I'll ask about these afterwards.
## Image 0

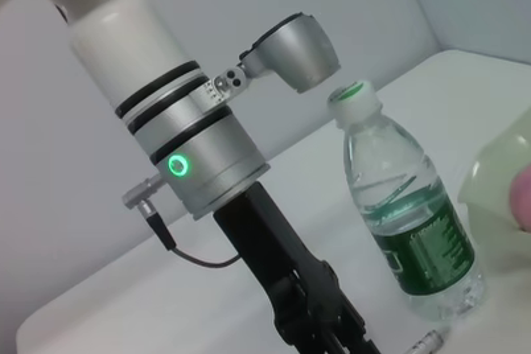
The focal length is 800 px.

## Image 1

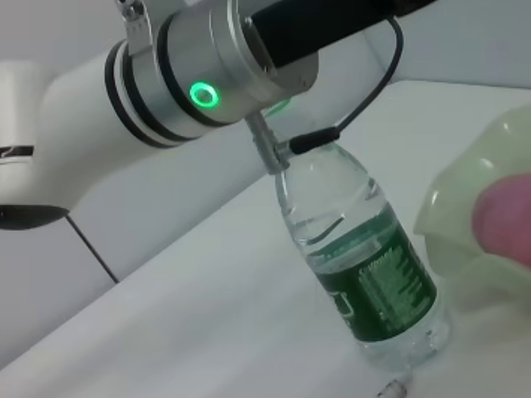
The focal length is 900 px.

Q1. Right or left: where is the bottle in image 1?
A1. right

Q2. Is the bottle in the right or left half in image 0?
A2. right

